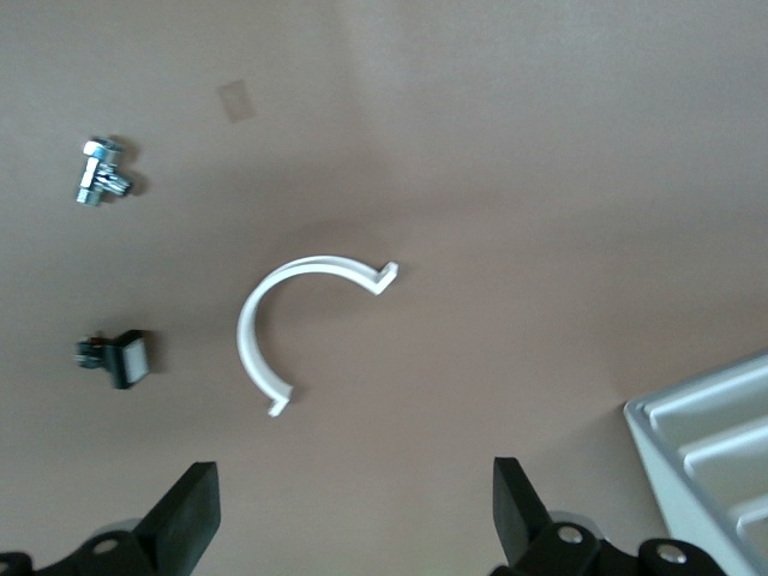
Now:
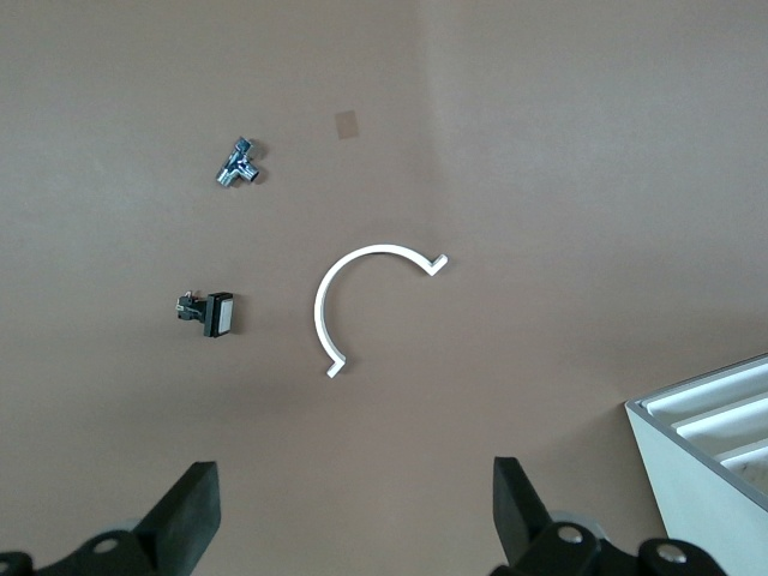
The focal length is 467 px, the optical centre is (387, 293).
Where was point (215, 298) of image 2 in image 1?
[115, 346]
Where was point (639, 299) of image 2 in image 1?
[644, 289]
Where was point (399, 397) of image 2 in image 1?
[359, 423]
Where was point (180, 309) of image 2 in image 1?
[79, 358]
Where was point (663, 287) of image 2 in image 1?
[675, 272]
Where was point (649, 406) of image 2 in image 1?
[652, 409]
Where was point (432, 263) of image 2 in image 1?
[379, 275]
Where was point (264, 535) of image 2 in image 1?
[237, 560]
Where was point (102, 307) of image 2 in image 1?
out of view
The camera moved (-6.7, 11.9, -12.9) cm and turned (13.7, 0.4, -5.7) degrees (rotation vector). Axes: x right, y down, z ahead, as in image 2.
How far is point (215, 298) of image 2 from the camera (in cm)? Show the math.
Match in image 1: (115, 346)
Lens distortion: small
Without the rotation = (115, 346) rotated by (-13.7, -0.4, 5.7) degrees = (87, 435)
Shift in y = 435 − 298 = 137 px
Pixels from centre = 435 − 293 = 142 px
Depth = (focal length × move down − pixels from centre × move ahead) ÷ shift = (467 × 11.9 − 142 × (-12.9)) ÷ 137 = (5557.3 − (-1831.8)) ÷ 137 = 7389.1 ÷ 137 = 53.9 cm
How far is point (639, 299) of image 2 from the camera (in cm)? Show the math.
Match in image 1: (644, 289)
Lens distortion: small
Without the rotation = (644, 289) rotated by (-13.7, -0.4, 5.7) degrees = (642, 429)
Shift in y = 429 − 299 = 130 px
Pixels from centre = 429 − 293 = 136 px
Depth = (focal length × move down − pixels from centre × move ahead) ÷ shift = (467 × 11.9 − 136 × (-12.9)) ÷ 130 = (5557.3 − (-1754.4)) ÷ 130 = 7311.7 ÷ 130 = 56.2 cm
